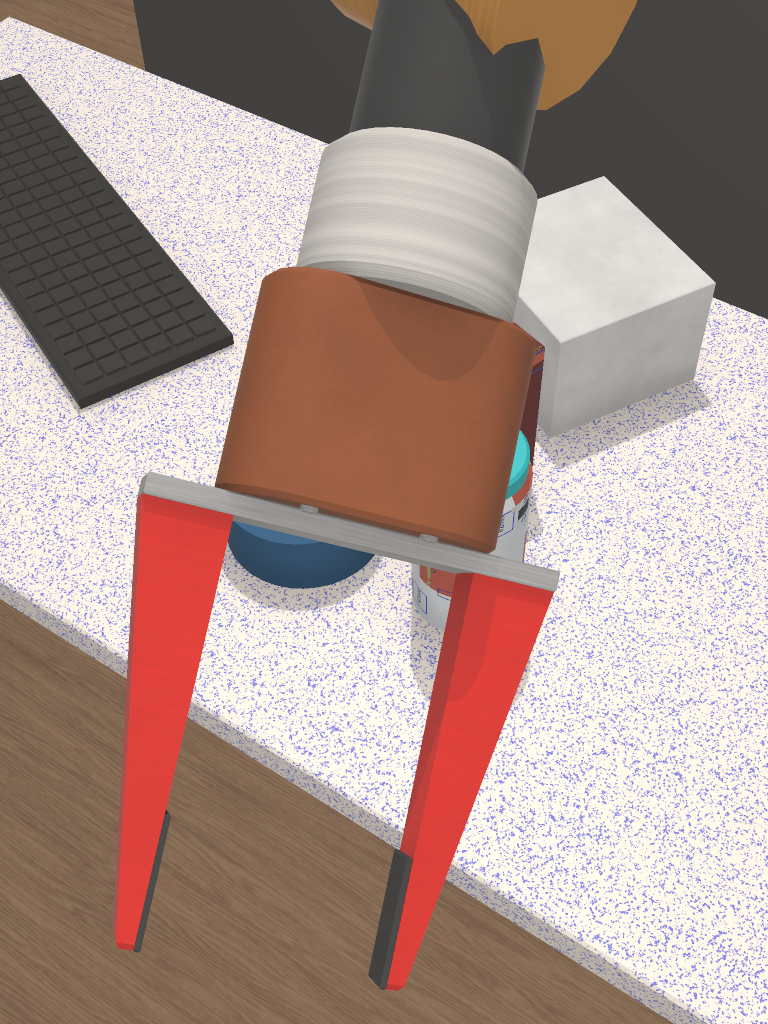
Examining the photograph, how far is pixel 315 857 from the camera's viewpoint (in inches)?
55.08

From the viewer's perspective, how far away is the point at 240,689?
0.828m

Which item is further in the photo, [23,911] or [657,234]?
[23,911]

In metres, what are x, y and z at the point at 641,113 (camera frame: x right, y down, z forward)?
(0.236, -0.366, 1.205)

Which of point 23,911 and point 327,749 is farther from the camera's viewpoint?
point 23,911

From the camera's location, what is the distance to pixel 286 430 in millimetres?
344

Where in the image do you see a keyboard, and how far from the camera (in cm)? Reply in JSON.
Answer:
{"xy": [88, 263], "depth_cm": 106.9}

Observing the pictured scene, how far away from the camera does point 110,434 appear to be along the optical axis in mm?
970

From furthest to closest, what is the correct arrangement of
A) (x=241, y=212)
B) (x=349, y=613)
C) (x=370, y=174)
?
1. (x=241, y=212)
2. (x=349, y=613)
3. (x=370, y=174)

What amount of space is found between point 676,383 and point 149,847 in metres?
0.728

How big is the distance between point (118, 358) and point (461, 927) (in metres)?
0.705

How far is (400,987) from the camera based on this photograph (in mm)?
359

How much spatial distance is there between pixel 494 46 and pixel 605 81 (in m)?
0.903

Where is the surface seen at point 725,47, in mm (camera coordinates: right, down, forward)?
(289, -394, 1112)

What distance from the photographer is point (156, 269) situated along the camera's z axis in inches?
41.83

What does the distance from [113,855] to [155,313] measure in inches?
25.73

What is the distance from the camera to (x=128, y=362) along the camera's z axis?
3.270 feet

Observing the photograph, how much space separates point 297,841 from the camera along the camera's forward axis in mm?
1411
